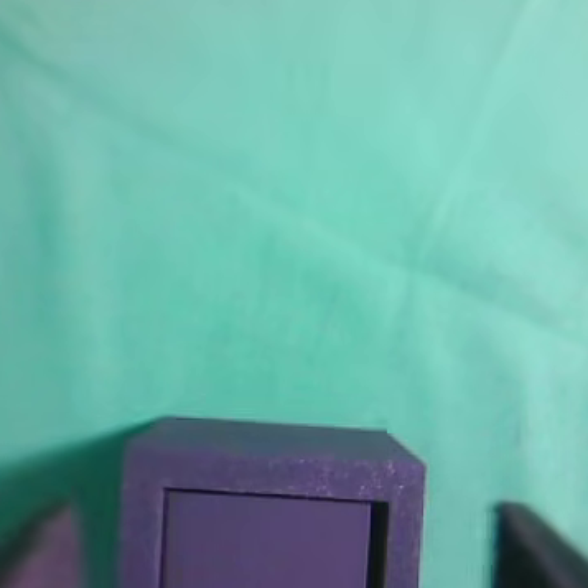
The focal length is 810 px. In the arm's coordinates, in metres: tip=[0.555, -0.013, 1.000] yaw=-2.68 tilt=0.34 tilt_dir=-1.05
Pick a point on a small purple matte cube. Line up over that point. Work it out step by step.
Small purple matte cube: at (272, 536)
Going straight down, the gripper lands at: (279, 352)
Offset right in the image: about -0.002 m
Offset up in the image: about -0.040 m
Image right, in the arm's axes = (cos(yaw), sin(yaw)) = (cos(-2.68), sin(-2.68)) = (-0.895, -0.445)
Image up, in the arm's axes = (-sin(yaw), cos(yaw)) = (0.445, -0.895)
Move = offset right * image right + offset up * image up = -0.002 * (-0.895, -0.445) + (-0.040) * (0.445, -0.895) = (-0.016, 0.037) m
New position = tip + move = (0.555, -0.013) + (-0.016, 0.037) = (0.539, 0.024) m
Length of the move = sqrt((-0.016)^2 + 0.037^2) = 0.040 m
Lined up to begin with (within 0.02 m)? 0.040 >= 0.02, so no
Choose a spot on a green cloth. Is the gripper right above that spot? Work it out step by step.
Green cloth: at (476, 206)
Going straight down, the gripper lands at: (279, 352)
Offset right in the image: about 0.072 m
Offset up in the image: about 0.052 m
Image right, in the arm's axes = (cos(yaw), sin(yaw)) = (cos(-2.68), sin(-2.68)) = (-0.895, -0.445)
Image up, in the arm's axes = (-sin(yaw), cos(yaw)) = (0.445, -0.895)
Move = offset right * image right + offset up * image up = 0.072 * (-0.895, -0.445) + 0.052 * (0.445, -0.895) = (-0.041, -0.079) m
New position = tip + move = (0.555, -0.013) + (-0.041, -0.079) = (0.514, -0.092) m
Length of the move = sqrt((-0.041)^2 + (-0.079)^2) = 0.089 m
Lined up (within 0.02 m)? 0.089 >= 0.02, so no
